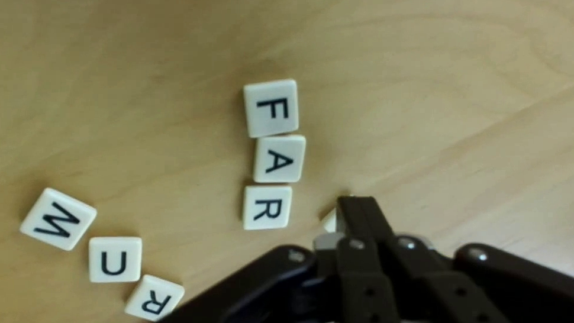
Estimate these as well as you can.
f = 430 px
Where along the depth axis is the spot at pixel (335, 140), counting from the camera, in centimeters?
17.0
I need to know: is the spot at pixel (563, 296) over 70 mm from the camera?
yes
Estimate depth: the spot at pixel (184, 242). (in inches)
6.7
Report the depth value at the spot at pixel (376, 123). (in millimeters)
172
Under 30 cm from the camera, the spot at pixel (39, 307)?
yes
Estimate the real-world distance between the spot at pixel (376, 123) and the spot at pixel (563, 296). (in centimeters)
9.0
